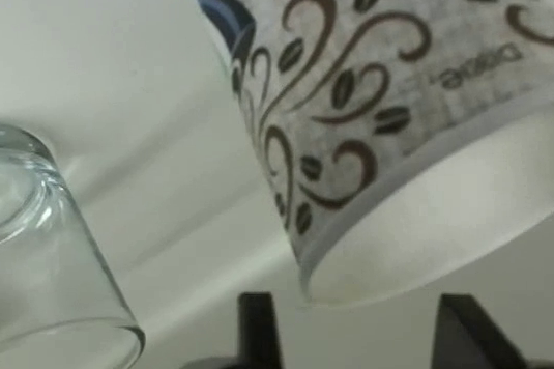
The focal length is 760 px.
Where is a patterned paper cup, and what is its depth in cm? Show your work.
Location: (407, 64)
Opposite edges: (242, 112), (542, 1)
Size in pixels = √((542 - 242)² + (112 - 1)²) = 320 px
Real size ≈ 6.9 cm
Distance from the camera = focal length · real size / size in pixels = 760 · 6.9 / 320 = 16.4 cm
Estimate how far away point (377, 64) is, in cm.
15.4
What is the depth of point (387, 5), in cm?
15.7
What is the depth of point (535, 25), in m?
0.152
